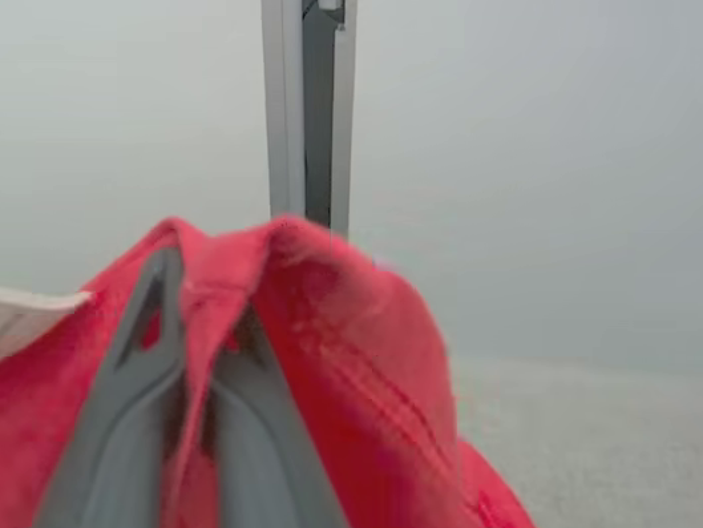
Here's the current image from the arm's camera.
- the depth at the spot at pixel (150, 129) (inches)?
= 24
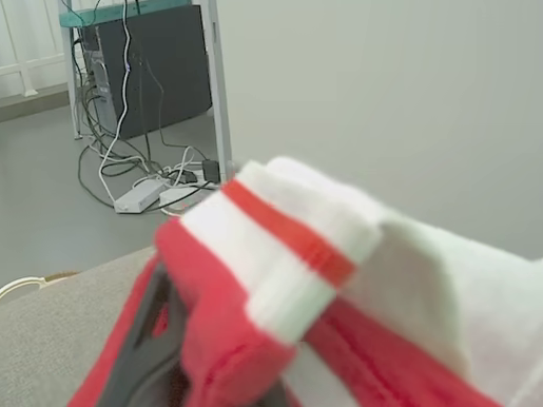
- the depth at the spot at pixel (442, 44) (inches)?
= 27
